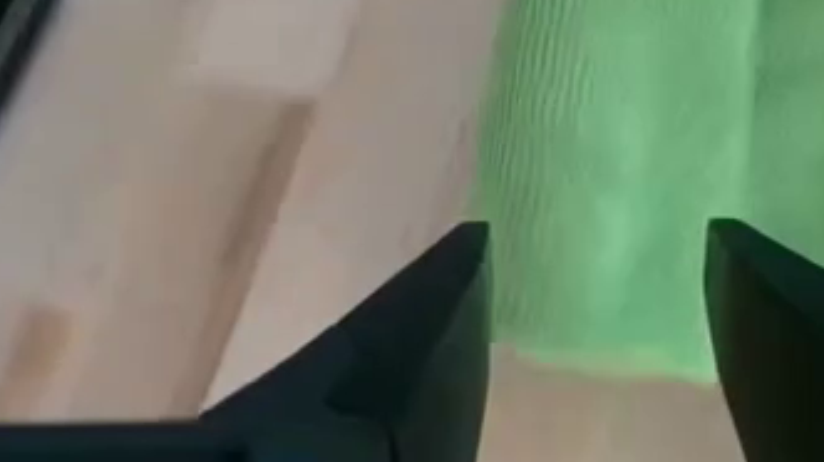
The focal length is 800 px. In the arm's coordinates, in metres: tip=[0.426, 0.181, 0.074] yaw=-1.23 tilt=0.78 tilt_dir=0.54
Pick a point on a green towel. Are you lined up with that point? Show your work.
Green towel: pixel (723, 55)
Where the gripper would land if lowered vertically: (626, 318)
Offset right in the image ≈ 0.024 m
Offset up in the image ≈ 0.053 m
Image right, in the arm's axes = (cos(yaw), sin(yaw)) = (cos(-1.23), sin(-1.23)) = (0.334, -0.942)
Image up, in the arm's axes = (-sin(yaw), cos(yaw)) = (0.942, 0.334)
Move = offset right · image right + offset up · image up = 0.024 · (0.334, -0.942) + 0.053 · (0.942, 0.334) = (0.058, -0.005) m
Goal = tip + move = (0.426, 0.181) + (0.058, -0.005) = (0.484, 0.176) m
Distance to move = √(0.058² + (-0.005)²) = 0.058 m
Lined up (within 0.02 m)? 0.058 ≥ 0.02, so no
